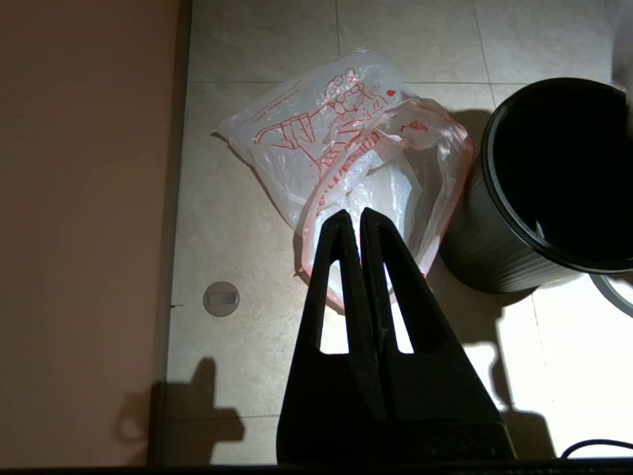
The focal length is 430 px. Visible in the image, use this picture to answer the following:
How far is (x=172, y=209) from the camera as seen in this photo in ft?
2.541

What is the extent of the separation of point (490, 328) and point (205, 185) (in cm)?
57.4

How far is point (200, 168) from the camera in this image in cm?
84.4

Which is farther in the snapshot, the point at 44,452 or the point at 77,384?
the point at 77,384

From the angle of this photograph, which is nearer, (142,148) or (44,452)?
(44,452)

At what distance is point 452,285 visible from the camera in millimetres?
765

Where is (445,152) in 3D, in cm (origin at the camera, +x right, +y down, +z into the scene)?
(19.4, -12.8, 66.1)

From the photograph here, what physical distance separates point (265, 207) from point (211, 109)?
0.252 m

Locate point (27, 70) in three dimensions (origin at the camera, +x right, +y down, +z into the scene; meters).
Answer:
(-0.236, -0.136, 0.358)

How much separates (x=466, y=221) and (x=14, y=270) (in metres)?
0.532

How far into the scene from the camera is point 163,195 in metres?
0.725

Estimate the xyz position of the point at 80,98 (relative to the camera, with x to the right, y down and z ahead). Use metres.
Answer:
(-0.242, -0.142, 0.449)

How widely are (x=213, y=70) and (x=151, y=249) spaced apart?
0.470 meters

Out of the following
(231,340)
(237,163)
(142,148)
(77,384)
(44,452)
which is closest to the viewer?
(44,452)

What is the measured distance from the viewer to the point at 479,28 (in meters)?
1.072

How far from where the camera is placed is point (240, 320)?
0.738 meters

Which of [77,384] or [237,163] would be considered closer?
[77,384]

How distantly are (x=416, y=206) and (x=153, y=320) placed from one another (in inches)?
18.65

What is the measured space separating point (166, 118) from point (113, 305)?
0.377m

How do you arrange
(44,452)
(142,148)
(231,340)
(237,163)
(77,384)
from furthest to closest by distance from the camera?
1. (237,163)
2. (231,340)
3. (142,148)
4. (77,384)
5. (44,452)

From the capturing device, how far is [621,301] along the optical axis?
766 millimetres

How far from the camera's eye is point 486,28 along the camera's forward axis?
1.075 m

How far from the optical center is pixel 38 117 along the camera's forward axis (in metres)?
0.372
